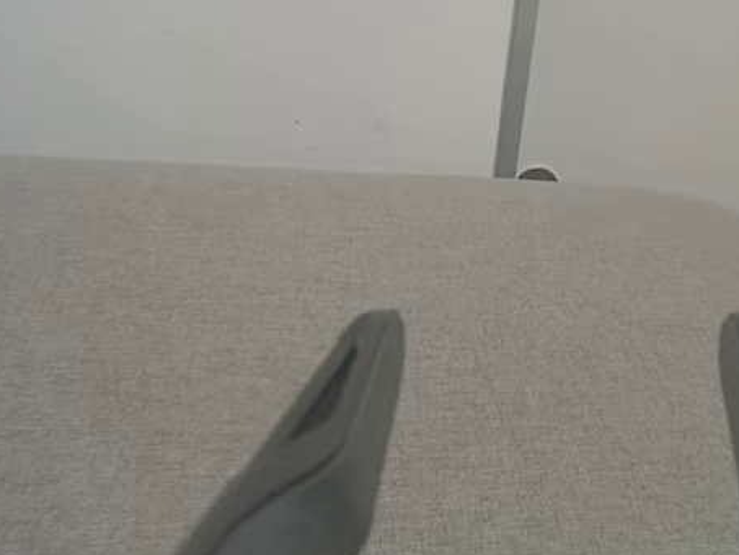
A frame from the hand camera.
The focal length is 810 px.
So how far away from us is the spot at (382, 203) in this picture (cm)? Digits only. 43.6
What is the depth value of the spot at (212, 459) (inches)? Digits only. 11.0
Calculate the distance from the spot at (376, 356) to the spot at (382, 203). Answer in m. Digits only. 0.339
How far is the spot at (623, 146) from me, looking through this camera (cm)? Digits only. 72.0
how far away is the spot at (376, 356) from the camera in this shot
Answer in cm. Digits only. 10.1
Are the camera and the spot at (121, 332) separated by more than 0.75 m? No.
